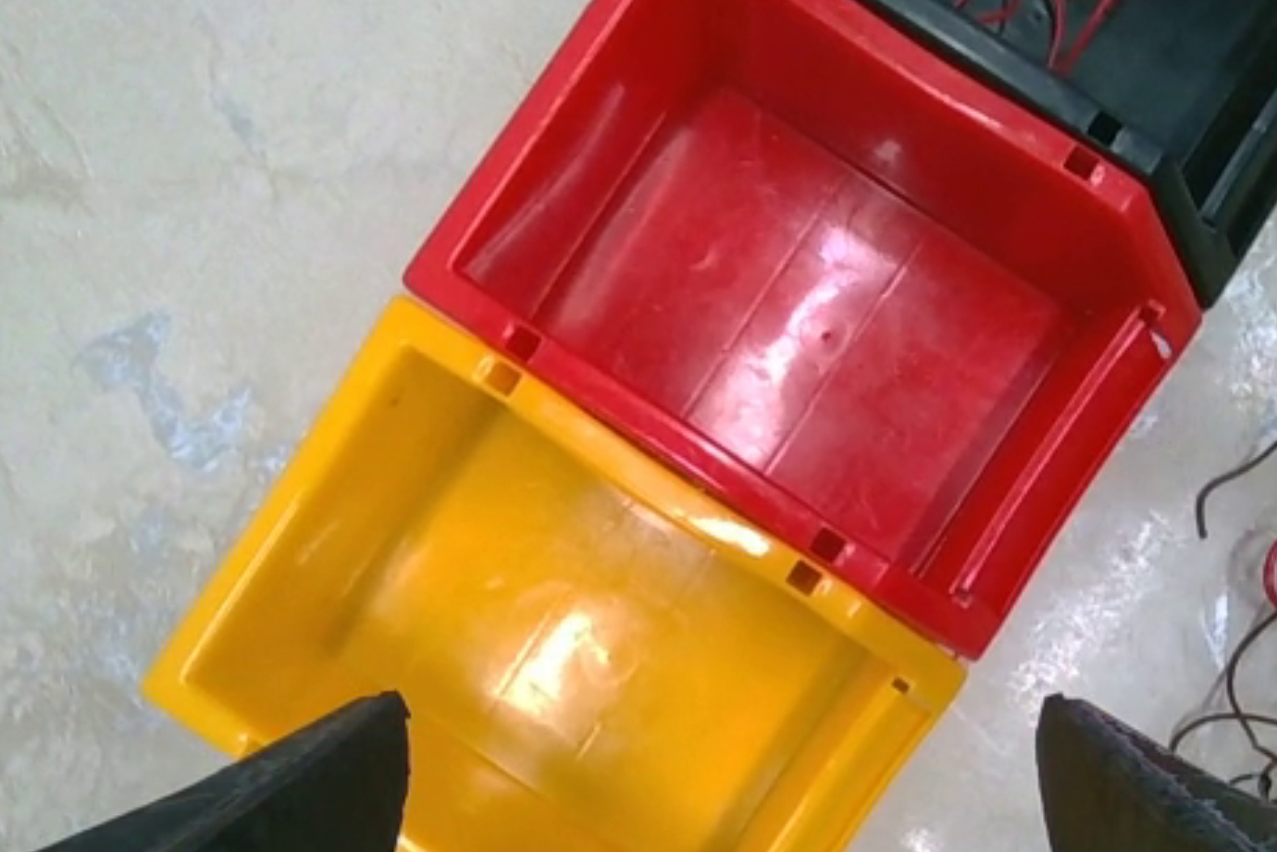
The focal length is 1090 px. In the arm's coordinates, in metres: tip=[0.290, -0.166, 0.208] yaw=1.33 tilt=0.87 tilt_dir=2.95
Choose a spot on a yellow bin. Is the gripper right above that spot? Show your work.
Yellow bin: at (664, 711)
Going straight down, the gripper lands at: (775, 635)
Error right in the image: about -0.035 m
Error up in the image: about -0.024 m
Image right, in the arm's axes = (cos(yaw), sin(yaw)) = (cos(1.33), sin(1.33)) = (0.238, 0.971)
Image up, in the arm's axes = (-sin(yaw), cos(yaw)) = (-0.971, 0.238)
Move = error right * image right + error up * image up = -0.035 * (0.238, 0.971) + (-0.024) * (-0.971, 0.238) = (0.015, -0.040) m
New position = tip + move = (0.290, -0.166) + (0.015, -0.040) = (0.305, -0.206) m
Distance to move = sqrt(0.015^2 + (-0.040)^2) = 0.043 m
Lined up (within 0.02 m)? 0.043 >= 0.02, so no
